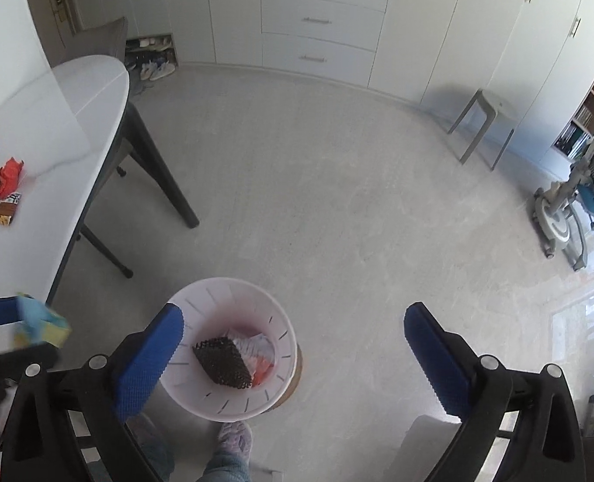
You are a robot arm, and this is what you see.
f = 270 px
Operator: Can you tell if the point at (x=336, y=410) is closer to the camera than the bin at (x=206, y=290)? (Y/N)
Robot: N
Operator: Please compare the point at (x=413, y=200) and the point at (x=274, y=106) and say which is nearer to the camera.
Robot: the point at (x=413, y=200)
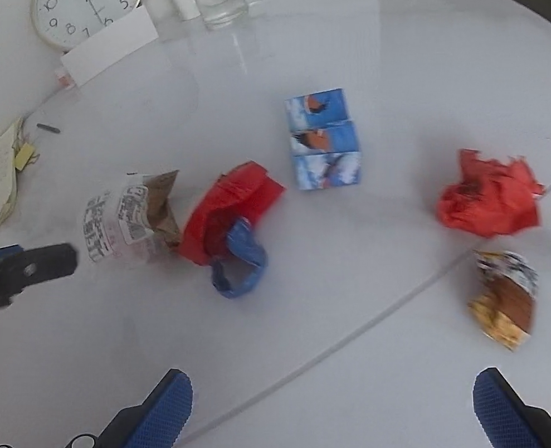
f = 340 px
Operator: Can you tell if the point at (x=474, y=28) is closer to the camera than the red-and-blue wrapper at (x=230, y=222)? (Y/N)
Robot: N
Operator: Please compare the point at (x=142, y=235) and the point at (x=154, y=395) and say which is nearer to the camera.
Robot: the point at (x=154, y=395)
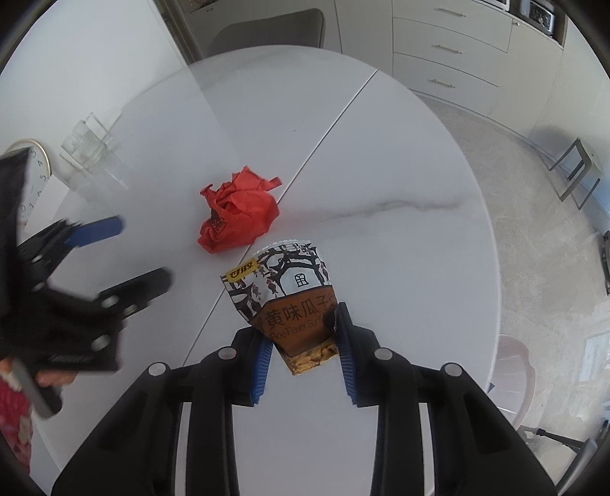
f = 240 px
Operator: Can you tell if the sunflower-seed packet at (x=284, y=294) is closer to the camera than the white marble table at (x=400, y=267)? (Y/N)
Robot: Y
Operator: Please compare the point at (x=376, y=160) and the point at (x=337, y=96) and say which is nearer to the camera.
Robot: the point at (x=376, y=160)
